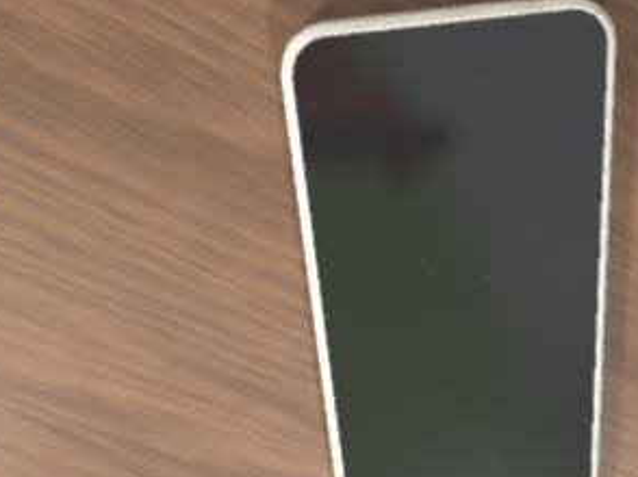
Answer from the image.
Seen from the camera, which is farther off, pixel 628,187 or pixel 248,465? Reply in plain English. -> Given pixel 628,187 and pixel 248,465, the farther one from the lens is pixel 248,465.
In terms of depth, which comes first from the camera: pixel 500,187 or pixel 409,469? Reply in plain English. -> Checking pixel 500,187 against pixel 409,469, the one with less depth is pixel 500,187.
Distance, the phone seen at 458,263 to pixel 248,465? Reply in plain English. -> As the crow flies, the phone seen at 458,263 to pixel 248,465 is 8.8 cm.
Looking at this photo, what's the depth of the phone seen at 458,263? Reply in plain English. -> The phone seen at 458,263 lies at roughly 21.1 cm from the camera.
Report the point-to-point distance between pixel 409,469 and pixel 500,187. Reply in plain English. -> The segment joining pixel 409,469 and pixel 500,187 has a length of 8.6 cm.
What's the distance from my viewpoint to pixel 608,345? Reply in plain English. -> Measured from the camera, pixel 608,345 is 23.1 cm away.
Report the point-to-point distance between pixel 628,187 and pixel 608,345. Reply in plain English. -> A string stretched from pixel 628,187 to pixel 608,345 would measure 4.6 cm.
